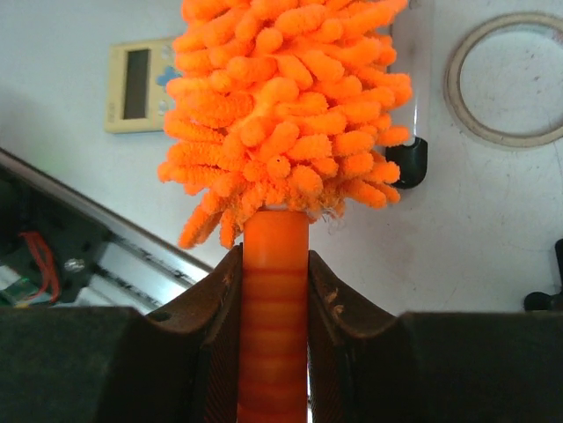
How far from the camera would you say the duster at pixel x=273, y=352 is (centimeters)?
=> 11.4 cm
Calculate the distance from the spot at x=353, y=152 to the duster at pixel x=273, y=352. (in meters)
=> 0.072 m
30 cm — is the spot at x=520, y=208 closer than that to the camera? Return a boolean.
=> True
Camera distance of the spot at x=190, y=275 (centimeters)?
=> 27.1 cm
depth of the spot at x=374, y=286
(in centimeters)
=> 24.3 cm
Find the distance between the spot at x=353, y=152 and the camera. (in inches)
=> 4.7 in
